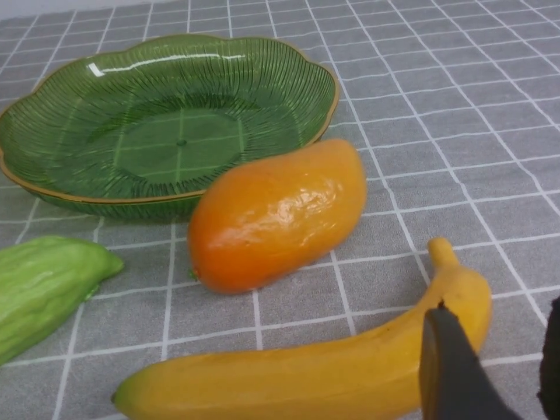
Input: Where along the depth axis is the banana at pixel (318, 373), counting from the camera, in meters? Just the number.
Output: 0.211
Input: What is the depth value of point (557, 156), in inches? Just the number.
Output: 14.5
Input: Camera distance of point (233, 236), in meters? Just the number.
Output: 0.262
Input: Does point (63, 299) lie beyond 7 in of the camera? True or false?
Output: True
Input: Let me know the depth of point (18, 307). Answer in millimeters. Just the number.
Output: 254
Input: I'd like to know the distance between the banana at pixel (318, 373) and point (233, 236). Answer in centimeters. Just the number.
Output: 8.3
